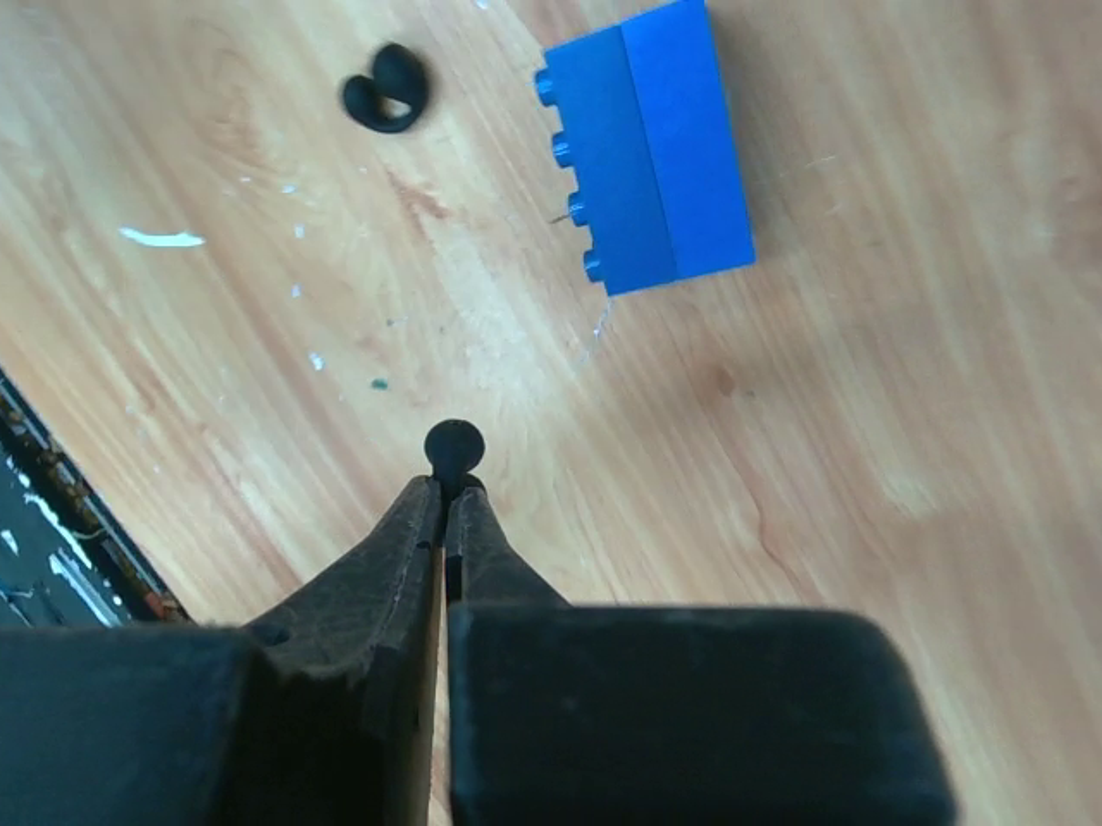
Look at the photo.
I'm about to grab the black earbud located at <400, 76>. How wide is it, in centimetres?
1.8cm

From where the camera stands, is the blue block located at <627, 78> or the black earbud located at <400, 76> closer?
the blue block

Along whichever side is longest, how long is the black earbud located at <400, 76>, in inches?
1.0in

